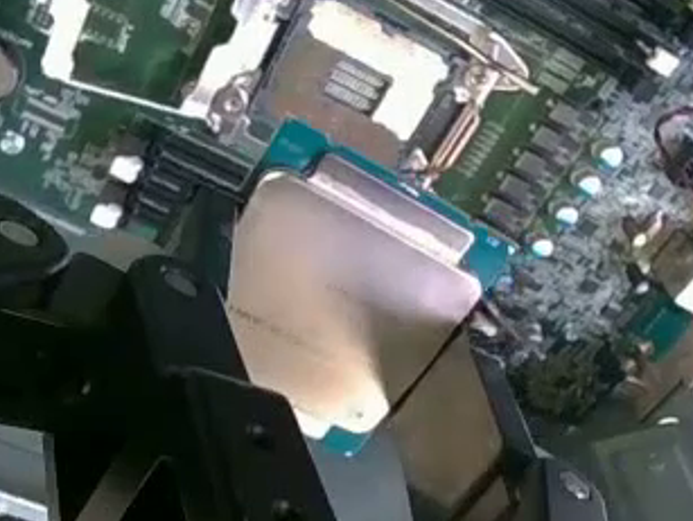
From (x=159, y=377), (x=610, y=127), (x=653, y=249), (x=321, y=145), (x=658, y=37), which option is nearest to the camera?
(x=159, y=377)

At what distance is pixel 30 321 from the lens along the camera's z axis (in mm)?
97

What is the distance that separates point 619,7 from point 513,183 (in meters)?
0.067

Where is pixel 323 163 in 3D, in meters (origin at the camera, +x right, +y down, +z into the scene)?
(-0.004, -0.015, 0.139)

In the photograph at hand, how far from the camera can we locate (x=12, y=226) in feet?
0.331

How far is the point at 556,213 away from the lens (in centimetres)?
33.2

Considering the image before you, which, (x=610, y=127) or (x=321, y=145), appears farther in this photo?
(x=610, y=127)

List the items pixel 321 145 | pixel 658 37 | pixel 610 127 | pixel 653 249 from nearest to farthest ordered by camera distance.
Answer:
pixel 321 145 → pixel 658 37 → pixel 610 127 → pixel 653 249

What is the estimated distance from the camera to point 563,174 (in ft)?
1.090

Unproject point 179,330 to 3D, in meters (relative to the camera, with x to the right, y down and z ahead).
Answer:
(-0.019, 0.008, 0.100)

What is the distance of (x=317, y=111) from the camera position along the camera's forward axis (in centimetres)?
31.1

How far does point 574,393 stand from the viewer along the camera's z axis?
0.385m

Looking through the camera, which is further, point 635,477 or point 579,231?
point 579,231

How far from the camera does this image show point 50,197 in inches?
12.90

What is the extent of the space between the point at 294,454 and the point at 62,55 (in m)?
0.215

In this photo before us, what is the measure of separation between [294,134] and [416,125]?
182mm

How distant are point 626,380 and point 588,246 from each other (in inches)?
2.18

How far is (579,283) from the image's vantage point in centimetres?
35.7

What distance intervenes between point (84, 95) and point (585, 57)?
0.561 ft

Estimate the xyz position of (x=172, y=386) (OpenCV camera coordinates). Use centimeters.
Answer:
(-1.8, 1.3, 8.9)

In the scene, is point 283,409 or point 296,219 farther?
point 296,219

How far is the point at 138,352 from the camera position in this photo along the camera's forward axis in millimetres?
96

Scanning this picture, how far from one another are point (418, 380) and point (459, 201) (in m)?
0.186
